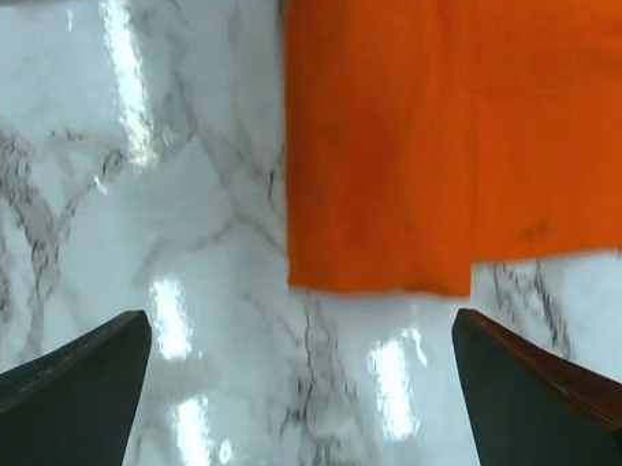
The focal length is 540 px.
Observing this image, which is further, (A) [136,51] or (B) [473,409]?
(A) [136,51]

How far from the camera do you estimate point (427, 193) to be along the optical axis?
220mm

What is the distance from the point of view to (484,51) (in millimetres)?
226

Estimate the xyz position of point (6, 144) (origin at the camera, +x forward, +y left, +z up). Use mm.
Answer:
(232, 131, 38)

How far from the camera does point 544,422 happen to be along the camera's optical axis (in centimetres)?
8.9

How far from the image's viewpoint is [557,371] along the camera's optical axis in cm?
9.8

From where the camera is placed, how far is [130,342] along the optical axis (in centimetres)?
13.6

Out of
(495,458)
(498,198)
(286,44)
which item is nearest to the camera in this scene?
(495,458)

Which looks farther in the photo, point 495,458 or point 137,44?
point 137,44

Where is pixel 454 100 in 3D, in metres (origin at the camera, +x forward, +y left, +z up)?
(0.223, -0.060, 0.055)

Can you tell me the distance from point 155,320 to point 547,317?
0.176 m

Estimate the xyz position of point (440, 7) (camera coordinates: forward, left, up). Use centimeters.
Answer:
(22.2, -5.3, 9.3)

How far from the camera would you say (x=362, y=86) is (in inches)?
8.24

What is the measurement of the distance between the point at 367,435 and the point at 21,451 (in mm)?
178

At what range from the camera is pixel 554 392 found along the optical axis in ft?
0.286

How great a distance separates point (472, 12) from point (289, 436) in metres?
0.200

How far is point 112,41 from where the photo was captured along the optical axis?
23.2 cm

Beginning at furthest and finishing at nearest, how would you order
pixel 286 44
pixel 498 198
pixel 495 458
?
pixel 498 198 > pixel 286 44 > pixel 495 458

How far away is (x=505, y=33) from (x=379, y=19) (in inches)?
2.36

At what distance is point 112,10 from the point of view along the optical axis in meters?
0.231

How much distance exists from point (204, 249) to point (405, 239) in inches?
3.41

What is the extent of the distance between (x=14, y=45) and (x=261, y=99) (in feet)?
0.351

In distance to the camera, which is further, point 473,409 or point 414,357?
point 414,357
